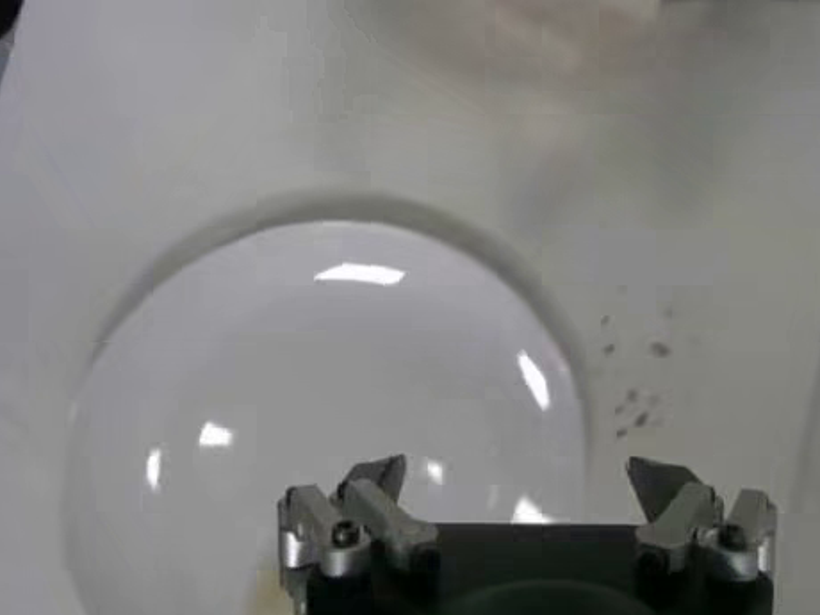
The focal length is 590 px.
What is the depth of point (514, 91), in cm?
41.5
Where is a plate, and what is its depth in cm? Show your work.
Pixel: (234, 393)
Edges: (66, 512), (543, 327)
Span in pixels = sqrt((543 - 66)^2 + (512 - 327)^2) = 512 px
True span: about 30.5 cm
Depth = focal length * true span / span in pixels = 590 * 30.5 / 512 = 35.1 cm
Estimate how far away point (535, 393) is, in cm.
40.3
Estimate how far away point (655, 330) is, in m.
0.447
